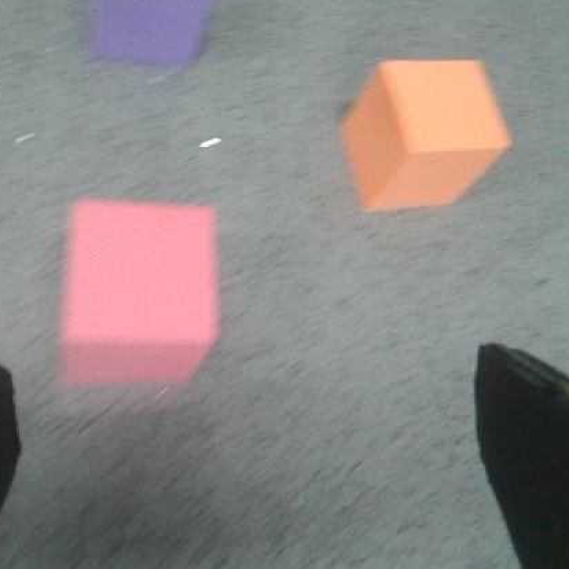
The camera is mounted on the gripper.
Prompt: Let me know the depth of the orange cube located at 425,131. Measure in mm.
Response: About 354 mm

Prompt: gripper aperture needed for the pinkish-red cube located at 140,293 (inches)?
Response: About 2.4 in

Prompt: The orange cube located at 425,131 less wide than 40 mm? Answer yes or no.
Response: No

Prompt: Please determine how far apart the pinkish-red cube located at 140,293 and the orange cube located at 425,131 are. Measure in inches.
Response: About 7.0 in

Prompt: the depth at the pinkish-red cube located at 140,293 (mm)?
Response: About 273 mm

